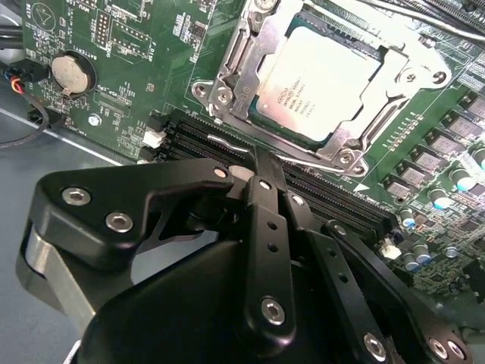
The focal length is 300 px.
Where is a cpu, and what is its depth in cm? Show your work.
Location: (318, 80)
Edges: (291, 130), (333, 40)
Apparent size = sqrt((333 - 291)^2 + (130 - 40)^2) = 99 px
Actual size ≈ 4.4 cm
Depth = focal length * actual size / apparent size = 300 * 4.4 / 99 = 13.3 cm
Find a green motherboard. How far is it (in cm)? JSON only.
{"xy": [129, 45], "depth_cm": 14.9}
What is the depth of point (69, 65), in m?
0.154
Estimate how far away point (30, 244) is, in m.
0.074
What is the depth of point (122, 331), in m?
0.055
